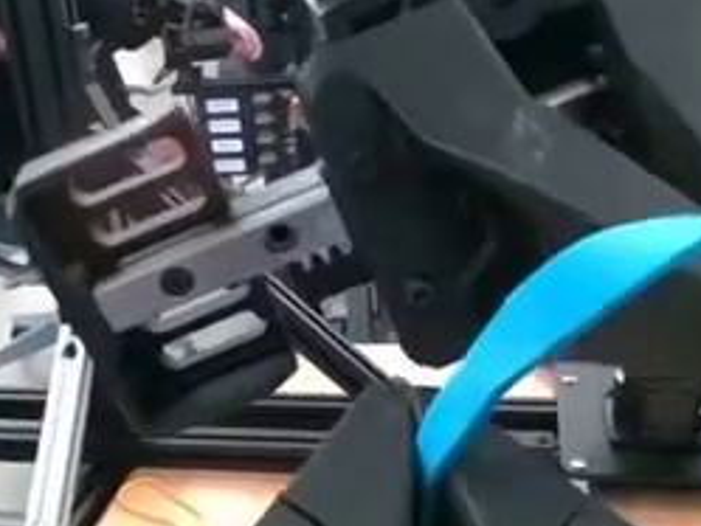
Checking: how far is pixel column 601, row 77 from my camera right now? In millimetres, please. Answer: 152 millimetres.
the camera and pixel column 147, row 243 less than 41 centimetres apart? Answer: Yes.
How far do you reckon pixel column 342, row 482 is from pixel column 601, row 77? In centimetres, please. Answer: 9.9 centimetres.
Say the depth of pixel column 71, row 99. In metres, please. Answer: 0.539 metres.
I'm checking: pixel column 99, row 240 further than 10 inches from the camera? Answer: No.
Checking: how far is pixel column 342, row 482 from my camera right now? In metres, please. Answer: 0.077 metres.
